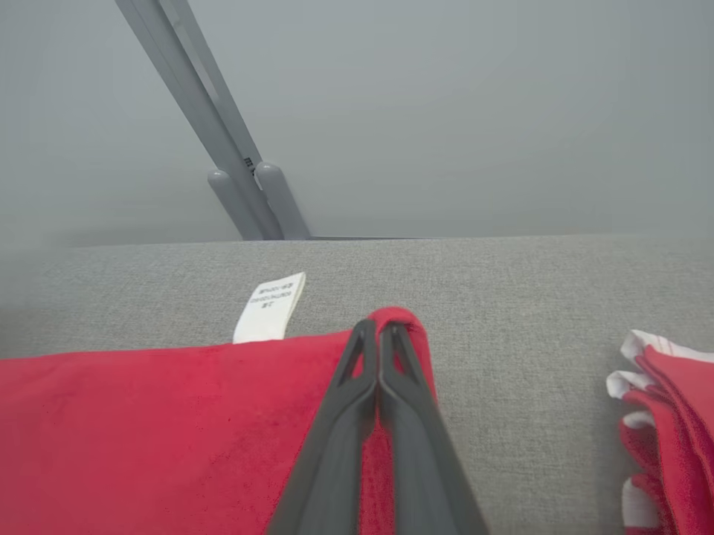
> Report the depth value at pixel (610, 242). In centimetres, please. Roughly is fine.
23
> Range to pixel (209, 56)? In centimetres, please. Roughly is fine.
45
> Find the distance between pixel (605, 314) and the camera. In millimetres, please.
190
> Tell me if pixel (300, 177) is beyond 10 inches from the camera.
yes
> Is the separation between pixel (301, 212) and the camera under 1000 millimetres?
yes
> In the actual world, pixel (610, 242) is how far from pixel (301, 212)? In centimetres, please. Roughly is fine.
47
